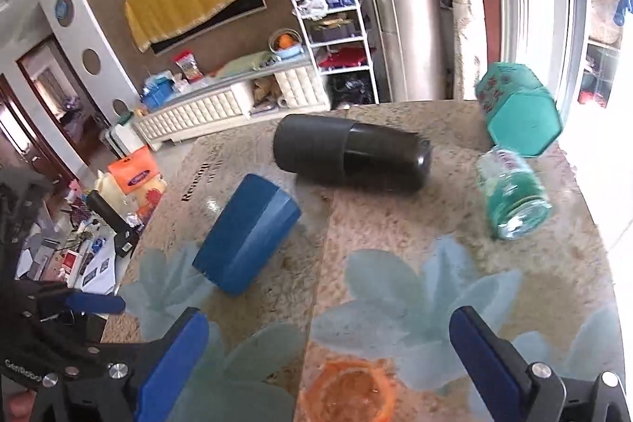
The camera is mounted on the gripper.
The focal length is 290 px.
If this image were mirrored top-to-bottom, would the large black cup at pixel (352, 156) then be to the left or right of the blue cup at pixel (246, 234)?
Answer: right
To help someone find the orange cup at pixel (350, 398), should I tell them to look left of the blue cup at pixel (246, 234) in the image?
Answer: no
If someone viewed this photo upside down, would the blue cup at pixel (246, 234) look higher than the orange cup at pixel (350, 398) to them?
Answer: no
